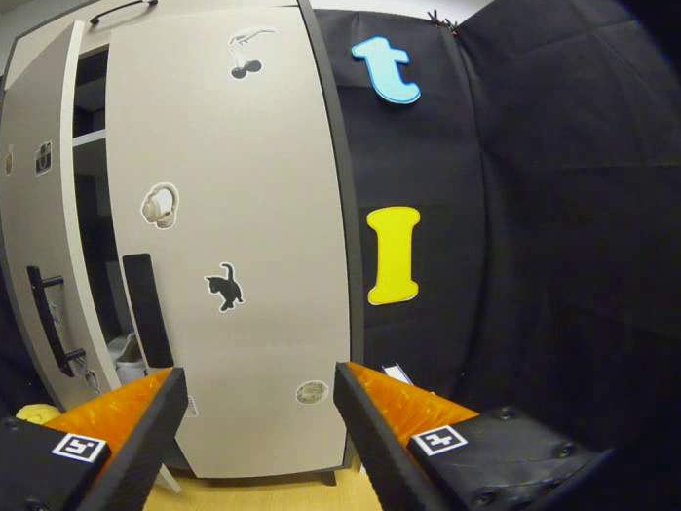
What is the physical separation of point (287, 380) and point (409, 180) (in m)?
0.75

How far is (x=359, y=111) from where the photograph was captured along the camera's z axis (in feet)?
2.80

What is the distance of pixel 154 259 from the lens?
0.32 meters

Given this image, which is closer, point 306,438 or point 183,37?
point 183,37

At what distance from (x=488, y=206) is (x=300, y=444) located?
0.96 metres

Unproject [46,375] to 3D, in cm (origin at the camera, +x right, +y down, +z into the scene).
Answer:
(-44.3, 24.6, 29.8)

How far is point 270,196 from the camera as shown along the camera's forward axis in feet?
1.11

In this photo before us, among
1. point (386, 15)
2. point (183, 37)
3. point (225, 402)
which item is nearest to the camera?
point (183, 37)

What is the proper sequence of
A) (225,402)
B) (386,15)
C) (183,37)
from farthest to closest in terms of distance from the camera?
(386,15) → (225,402) → (183,37)

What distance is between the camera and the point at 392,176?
2.969 feet

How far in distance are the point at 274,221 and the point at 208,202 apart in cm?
8.0

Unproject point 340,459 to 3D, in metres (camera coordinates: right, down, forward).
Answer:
(0.034, 0.407, 0.446)

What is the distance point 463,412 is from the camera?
0.10m

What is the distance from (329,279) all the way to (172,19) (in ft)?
1.51

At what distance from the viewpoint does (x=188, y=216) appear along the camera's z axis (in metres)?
0.32

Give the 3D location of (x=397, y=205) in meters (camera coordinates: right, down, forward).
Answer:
(0.175, -0.165, 0.923)

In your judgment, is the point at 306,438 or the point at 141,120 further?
the point at 306,438

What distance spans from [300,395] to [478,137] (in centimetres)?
104.6

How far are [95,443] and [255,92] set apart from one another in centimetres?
38.7

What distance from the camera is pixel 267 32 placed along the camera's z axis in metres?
0.30

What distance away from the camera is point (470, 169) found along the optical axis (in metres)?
0.97

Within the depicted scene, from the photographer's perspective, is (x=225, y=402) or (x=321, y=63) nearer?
(x=321, y=63)

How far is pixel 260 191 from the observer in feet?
1.10
